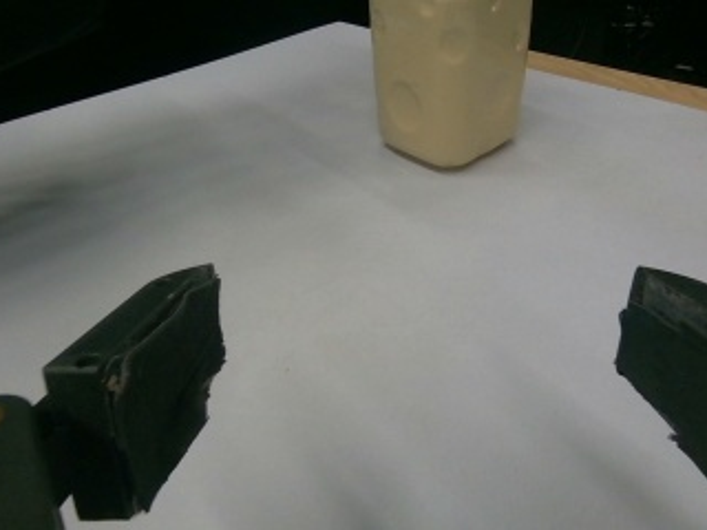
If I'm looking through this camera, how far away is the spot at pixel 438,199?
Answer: 301 mm.
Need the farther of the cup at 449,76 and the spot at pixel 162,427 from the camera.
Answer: The cup at 449,76.
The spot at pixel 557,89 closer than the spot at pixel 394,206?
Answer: No.
